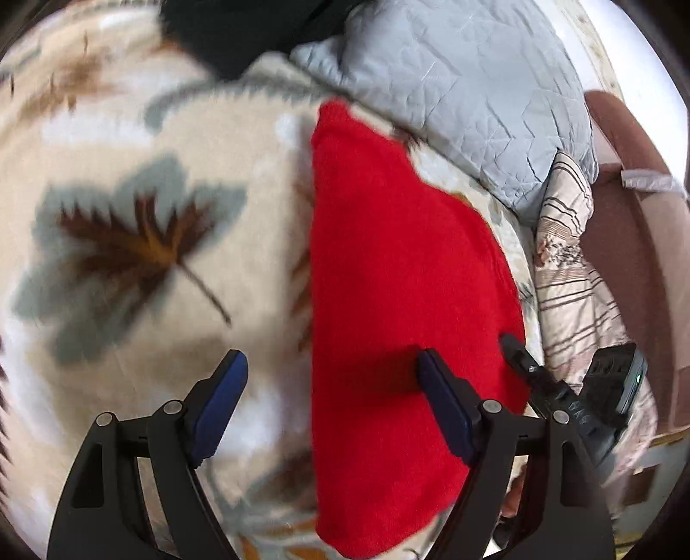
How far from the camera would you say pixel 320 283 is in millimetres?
135

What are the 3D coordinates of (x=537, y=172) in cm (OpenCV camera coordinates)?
(35.2, -18.6, 32.4)

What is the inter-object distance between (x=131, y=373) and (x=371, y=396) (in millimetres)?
118

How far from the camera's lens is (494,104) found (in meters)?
0.238

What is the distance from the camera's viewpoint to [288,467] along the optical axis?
12.2 cm

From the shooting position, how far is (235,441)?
114mm

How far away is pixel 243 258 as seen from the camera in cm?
14.7

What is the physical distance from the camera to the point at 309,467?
0.418 ft

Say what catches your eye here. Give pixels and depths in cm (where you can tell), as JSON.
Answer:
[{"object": "grey quilted pillow", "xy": [466, 99], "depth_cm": 23.1}, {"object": "red knitted garment", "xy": [400, 275]}, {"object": "black cloth", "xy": [242, 30]}, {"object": "striped cloth", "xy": [573, 267]}, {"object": "brown headboard", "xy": [638, 241]}]

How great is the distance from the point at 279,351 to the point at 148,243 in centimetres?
9.6

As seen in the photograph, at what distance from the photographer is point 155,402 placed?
0.326 ft

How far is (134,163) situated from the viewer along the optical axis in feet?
0.409

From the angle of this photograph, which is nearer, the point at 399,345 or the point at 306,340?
the point at 399,345

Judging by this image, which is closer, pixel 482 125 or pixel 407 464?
pixel 407 464

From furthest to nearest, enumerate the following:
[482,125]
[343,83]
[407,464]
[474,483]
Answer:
1. [482,125]
2. [343,83]
3. [407,464]
4. [474,483]

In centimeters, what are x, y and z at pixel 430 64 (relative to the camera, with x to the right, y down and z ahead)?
(10.6, -23.3, 19.8)

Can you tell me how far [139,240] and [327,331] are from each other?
11.5 cm

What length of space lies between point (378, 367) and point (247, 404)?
7.1 cm
